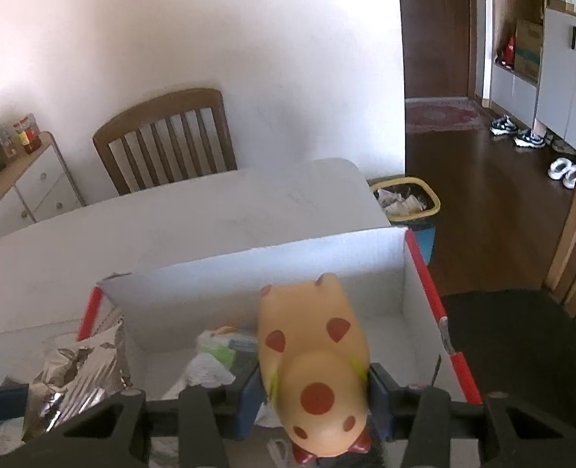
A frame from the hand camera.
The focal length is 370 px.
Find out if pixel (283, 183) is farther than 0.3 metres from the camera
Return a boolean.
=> True
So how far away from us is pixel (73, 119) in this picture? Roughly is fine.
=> Roughly 117 centimetres.
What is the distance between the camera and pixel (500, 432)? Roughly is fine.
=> Roughly 6 centimetres.
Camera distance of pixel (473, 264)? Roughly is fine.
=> Roughly 139 centimetres.
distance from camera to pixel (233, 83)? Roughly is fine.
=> Roughly 117 centimetres.
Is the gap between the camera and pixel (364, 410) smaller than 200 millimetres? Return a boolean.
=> True
